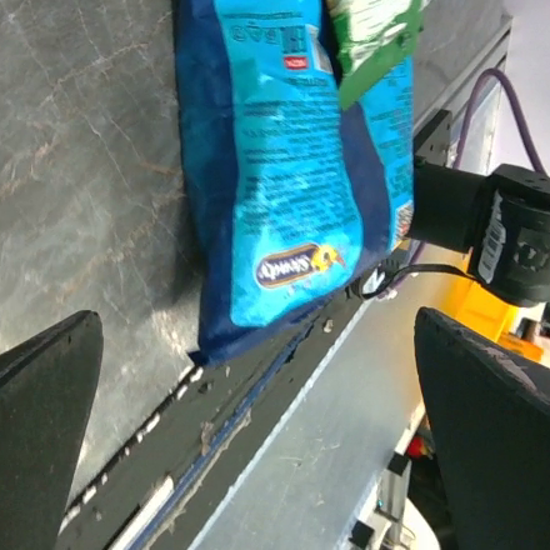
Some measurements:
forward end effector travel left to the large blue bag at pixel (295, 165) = 8.0 centimetres
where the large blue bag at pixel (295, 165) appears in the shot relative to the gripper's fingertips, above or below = above
